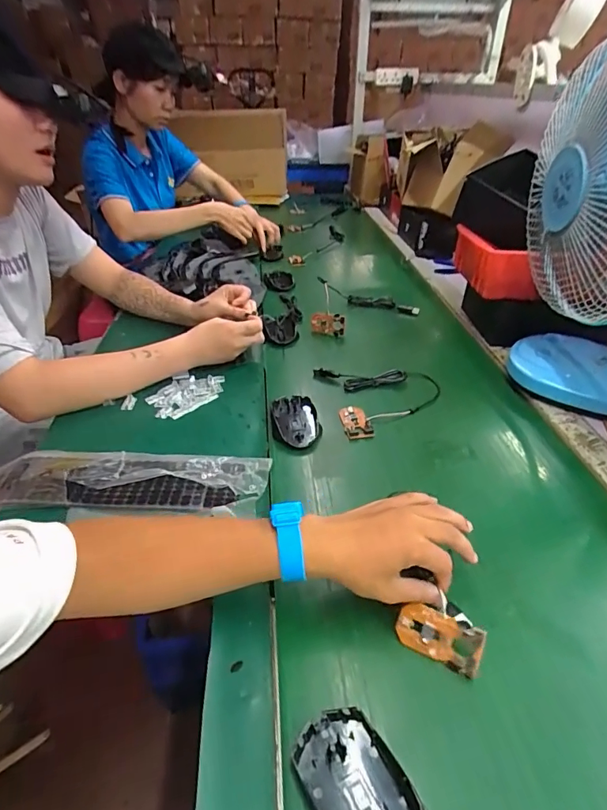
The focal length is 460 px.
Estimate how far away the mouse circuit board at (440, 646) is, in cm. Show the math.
Edges: (398, 611), (483, 654)
True span ≈ 8.0 cm
Span in pixels = √((483 - 398)² + (654 - 611)²) = 95 px
Distance from the camera = focal length × true span / span in pixels = 460 × 8.0 / 95 = 38.7 cm
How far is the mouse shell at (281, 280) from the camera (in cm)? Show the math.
Edges: (263, 282), (294, 282)
True span ≈ 7.6 cm
Span in pixels = 294 - 263 = 31 px
Distance from the camera = focal length × true span / span in pixels = 460 × 7.6 / 31 = 112.8 cm
